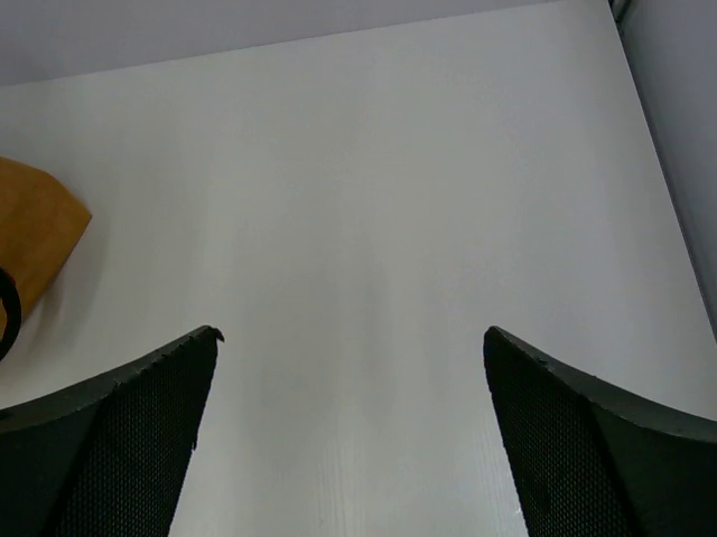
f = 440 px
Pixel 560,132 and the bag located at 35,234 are 64 cm apart.
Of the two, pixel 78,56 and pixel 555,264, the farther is pixel 78,56.
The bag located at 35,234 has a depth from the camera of 50 cm.
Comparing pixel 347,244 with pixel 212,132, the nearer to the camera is pixel 347,244.
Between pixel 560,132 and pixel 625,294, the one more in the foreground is pixel 625,294.
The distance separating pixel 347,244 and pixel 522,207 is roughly 21 cm.
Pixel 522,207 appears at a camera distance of 51 cm.
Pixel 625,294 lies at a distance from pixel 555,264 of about 8 cm.
